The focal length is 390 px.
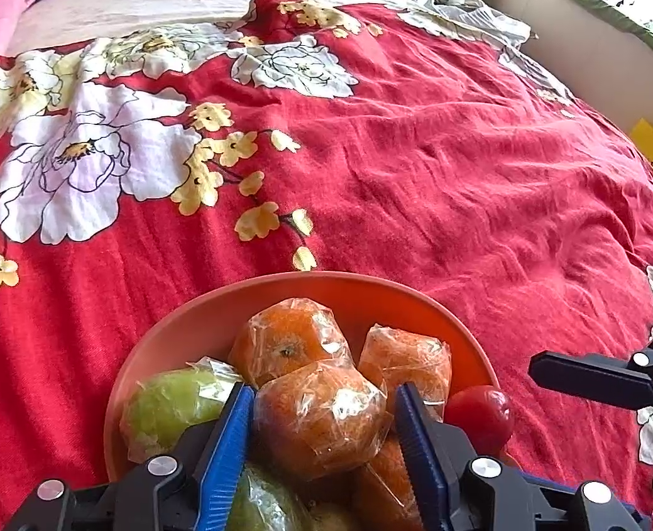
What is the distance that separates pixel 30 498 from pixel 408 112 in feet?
0.973

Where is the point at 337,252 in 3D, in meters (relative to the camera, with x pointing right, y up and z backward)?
(0.006, 0.006, -0.193)

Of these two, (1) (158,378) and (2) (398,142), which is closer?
(1) (158,378)

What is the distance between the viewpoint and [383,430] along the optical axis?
0.117 m

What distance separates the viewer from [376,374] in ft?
0.440

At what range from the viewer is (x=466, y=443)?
8.3 cm

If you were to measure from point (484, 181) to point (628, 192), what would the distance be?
0.185m

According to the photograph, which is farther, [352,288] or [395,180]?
[395,180]

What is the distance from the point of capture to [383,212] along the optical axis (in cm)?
21.0

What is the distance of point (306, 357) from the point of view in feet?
0.446

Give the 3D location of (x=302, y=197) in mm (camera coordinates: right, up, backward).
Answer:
(-12, 35, -200)

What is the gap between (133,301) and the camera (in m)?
0.157

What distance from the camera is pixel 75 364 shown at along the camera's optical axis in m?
0.131

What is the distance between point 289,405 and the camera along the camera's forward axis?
10.7 cm

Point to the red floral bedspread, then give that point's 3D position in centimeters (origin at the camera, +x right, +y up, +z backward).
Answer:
(449, 183), at (8.0, 5.5, -24.2)

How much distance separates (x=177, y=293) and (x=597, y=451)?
8.79 inches

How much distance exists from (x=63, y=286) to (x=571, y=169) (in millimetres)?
347
